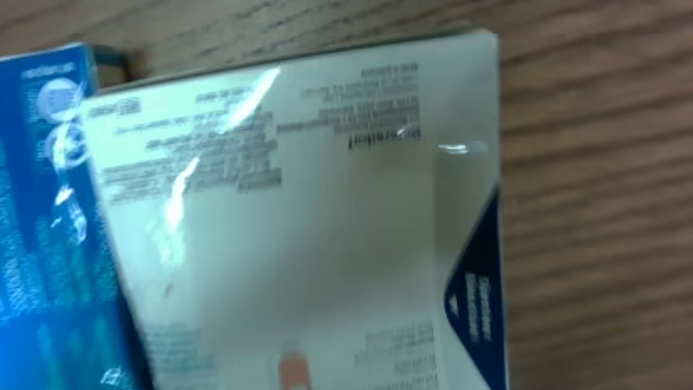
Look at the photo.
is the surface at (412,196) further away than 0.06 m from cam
yep

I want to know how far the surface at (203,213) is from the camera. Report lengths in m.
Maybe 0.100 m.

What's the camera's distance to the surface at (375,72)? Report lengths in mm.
The surface at (375,72) sits about 102 mm away.

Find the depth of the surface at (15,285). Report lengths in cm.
Somewhere near 11.0 cm.

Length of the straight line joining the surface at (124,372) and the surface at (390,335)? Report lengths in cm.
Around 6.0 cm, point to point.

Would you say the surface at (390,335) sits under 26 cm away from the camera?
yep

